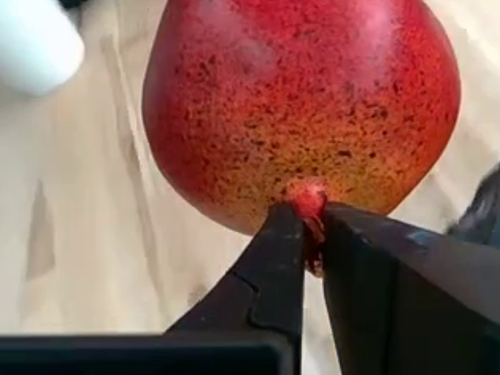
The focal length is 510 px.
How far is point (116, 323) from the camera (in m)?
0.391
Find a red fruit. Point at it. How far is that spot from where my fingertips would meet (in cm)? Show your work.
Where the fingertips would meet: pixel (311, 223), depth ≈ 10.9 cm
Red fruit: pixel (302, 91), depth ≈ 11.5 cm
Ahead = object depth - fingertip depth = 11.5 - 10.9 = 0.6 cm
Right of the fingertips ≈ -0.1 cm
Down from the fingertips ≈ -2.9 cm
Total distance = sqrt(ahead^2 + right^2 + down^2) = sqrt(0.6^2 + (-0.1)^2 + (-2.9)^2) = 3.0 cm
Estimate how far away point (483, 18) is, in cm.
43.5
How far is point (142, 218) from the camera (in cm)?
43.9
